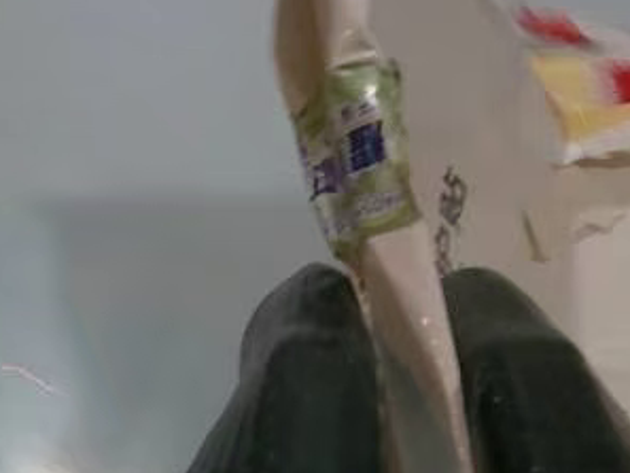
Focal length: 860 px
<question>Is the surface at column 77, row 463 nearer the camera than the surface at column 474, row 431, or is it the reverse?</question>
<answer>the surface at column 474, row 431</answer>
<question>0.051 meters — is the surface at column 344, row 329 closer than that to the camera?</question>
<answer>no</answer>
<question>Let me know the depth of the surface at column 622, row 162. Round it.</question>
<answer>0.17 meters</answer>
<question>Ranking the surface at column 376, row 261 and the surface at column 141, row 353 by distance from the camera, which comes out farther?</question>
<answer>the surface at column 141, row 353</answer>
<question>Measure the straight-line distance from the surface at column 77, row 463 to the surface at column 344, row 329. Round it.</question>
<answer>0.09 meters</answer>
